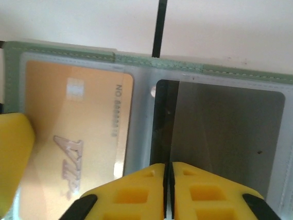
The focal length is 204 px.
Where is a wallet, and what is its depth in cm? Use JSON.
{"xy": [216, 75], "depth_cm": 9.5}
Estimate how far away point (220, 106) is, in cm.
9.6
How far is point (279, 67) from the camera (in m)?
0.094
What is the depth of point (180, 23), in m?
0.095
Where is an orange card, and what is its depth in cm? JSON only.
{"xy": [77, 122], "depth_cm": 10.6}
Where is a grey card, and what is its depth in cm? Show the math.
Location: (226, 137)
Endpoints: (173, 127), (276, 145)
Size in pixels = √((276 − 173)² + (145 − 127)²) = 105 px
Physical size ≈ 4.9 cm
Depth = focal length × physical size / size in pixels = 204 × 4.9 / 105 = 9.5 cm
